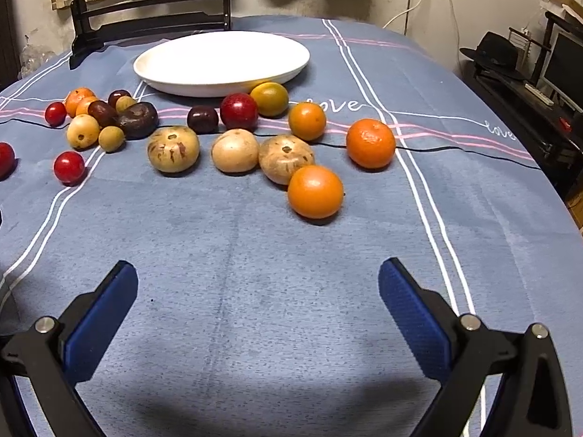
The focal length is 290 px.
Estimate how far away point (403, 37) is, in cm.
59.8
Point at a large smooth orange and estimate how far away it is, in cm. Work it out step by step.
Position in the image: (306, 119)
Endpoints: (288, 121), (326, 121)
Span in pixels = 326 - 288 = 38 px
True span: about 3.5 cm
Depth = focal length * true span / span in pixels = 290 * 3.5 / 38 = 26.7 cm
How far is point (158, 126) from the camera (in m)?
0.298
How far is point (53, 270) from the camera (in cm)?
16.2
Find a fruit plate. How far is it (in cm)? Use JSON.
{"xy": [217, 64], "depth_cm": 42.7}
